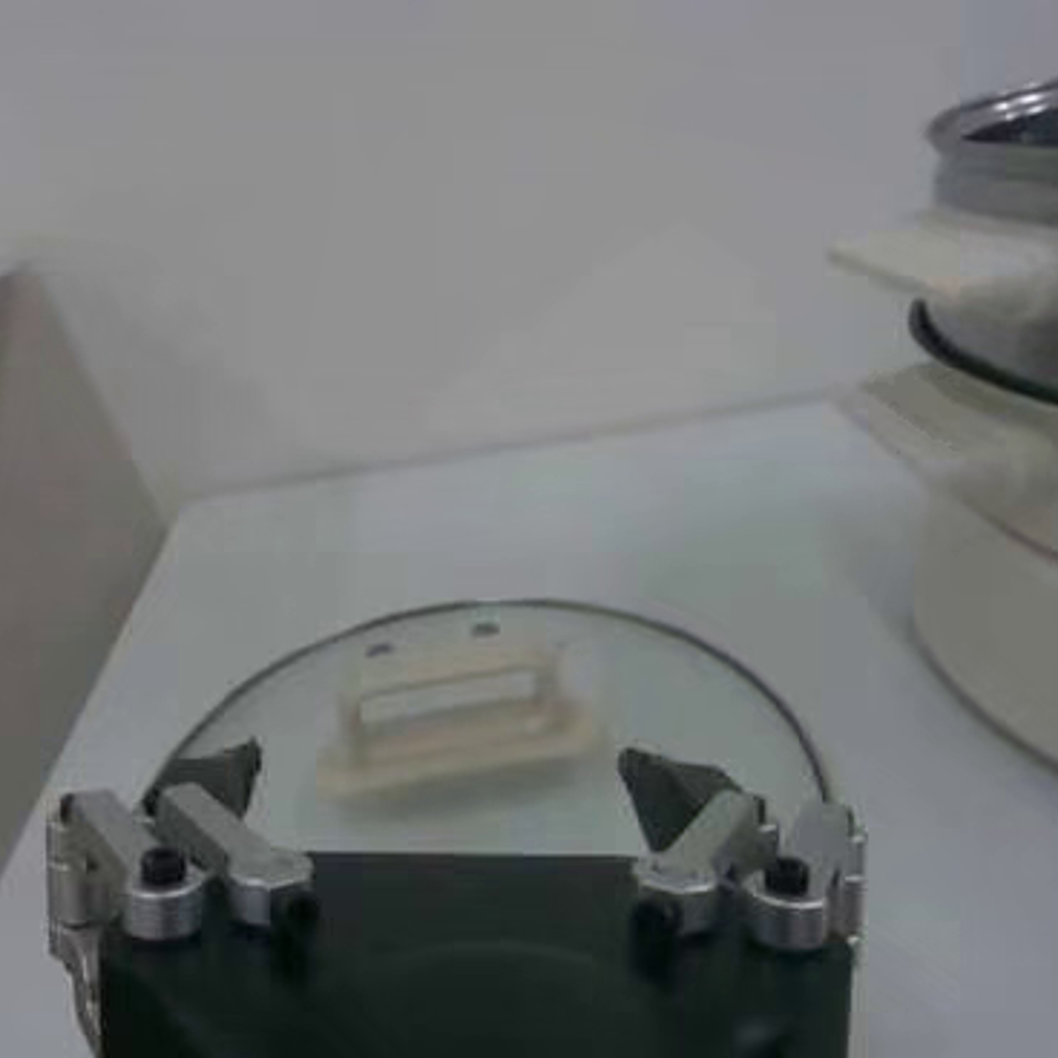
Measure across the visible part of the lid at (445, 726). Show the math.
True size ≈ 27.0 cm
Edges: (206, 722), (801, 732)
Size in the image = √((801 - 206)² + (732 - 722)²) = 595 px
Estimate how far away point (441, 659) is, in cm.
36.6
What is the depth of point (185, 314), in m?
0.667
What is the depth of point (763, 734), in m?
0.394
